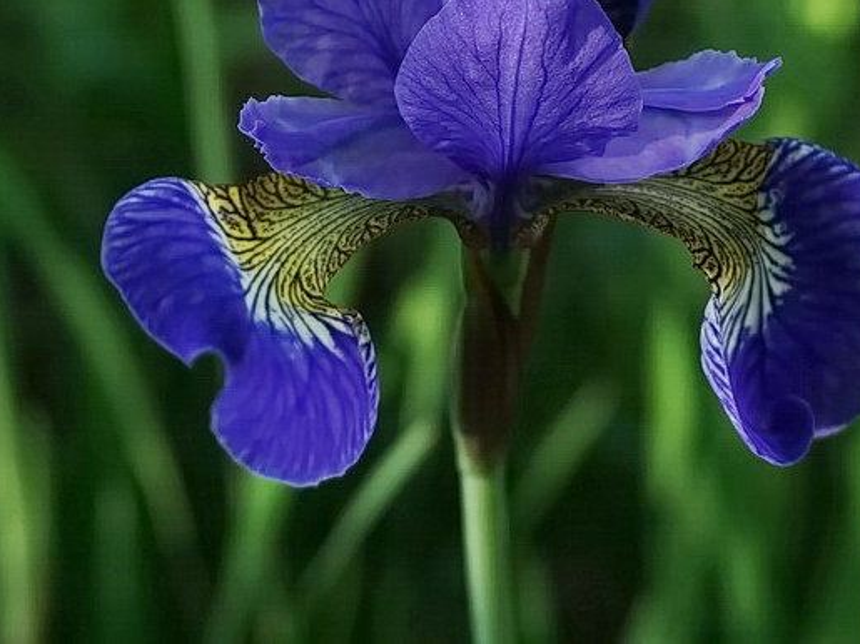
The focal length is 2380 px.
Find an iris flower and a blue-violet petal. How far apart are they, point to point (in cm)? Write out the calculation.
Iris flower: at (500, 147), depth ≈ 22.5 cm
Blue-violet petal: at (259, 311), depth ≈ 21.7 cm
Offset across the image ≈ 2.6 cm
Depth offset = 22.5 - 21.7 = 0.8 cm
Straight-line distance = √(offset across the image² + depth offset²) = √(2.6² + 0.8²) = 2.7 cm
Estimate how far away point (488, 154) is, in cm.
22.5
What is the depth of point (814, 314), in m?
0.224
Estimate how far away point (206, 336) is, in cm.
21.1
